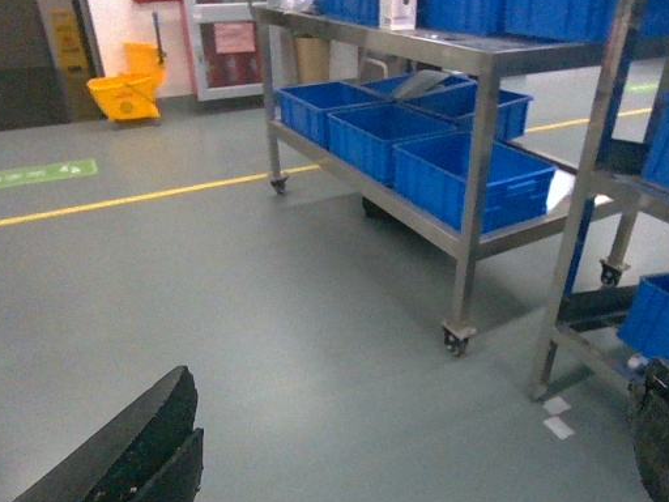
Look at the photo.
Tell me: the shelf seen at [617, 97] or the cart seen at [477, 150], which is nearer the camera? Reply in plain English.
The closer one is the shelf.

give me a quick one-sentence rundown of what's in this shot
An indoor work area with a grey floor, metal wheeled racks holding blue plastic bins, a yellow line on the floor and a yellow mop bucket in the background.

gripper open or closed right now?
Open

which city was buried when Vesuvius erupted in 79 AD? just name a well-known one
Pompeii was buried by the eruption of Vesuvius in 79 AD.

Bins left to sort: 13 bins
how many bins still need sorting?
13 bins

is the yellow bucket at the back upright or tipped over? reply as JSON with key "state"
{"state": "upright"}

